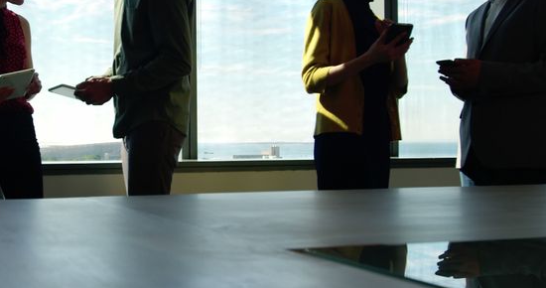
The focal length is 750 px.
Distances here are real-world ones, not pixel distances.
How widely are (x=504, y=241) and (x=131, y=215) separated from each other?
0.42 meters

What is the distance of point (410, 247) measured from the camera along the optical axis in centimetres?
58

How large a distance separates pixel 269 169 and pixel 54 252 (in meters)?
3.71

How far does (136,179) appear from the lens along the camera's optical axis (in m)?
2.22

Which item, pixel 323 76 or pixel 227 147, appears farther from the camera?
pixel 227 147

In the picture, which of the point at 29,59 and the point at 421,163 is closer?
the point at 29,59

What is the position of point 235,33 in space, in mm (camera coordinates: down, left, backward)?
(-641, 219, -4335)

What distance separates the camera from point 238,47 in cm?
433

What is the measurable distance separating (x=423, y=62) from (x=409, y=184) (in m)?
0.80

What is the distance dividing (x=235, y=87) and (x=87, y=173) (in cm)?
104

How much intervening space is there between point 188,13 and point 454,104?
2.90 metres

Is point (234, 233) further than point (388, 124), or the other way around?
point (388, 124)

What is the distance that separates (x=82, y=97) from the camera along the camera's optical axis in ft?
7.76

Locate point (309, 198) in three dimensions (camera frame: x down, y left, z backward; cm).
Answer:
(8, -5, -115)

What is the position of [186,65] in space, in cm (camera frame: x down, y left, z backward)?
(-24, 26, -226)

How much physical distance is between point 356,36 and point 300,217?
5.37ft

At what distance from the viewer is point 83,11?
3.94 meters

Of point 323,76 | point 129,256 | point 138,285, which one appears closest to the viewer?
point 138,285

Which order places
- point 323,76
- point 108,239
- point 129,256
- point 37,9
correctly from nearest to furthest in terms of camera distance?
point 129,256 → point 108,239 → point 323,76 → point 37,9

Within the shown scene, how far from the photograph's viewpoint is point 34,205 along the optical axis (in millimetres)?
1005

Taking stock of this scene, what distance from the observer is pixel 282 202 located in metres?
1.08

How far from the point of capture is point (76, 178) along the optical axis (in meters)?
3.73

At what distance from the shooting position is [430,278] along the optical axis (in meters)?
0.43
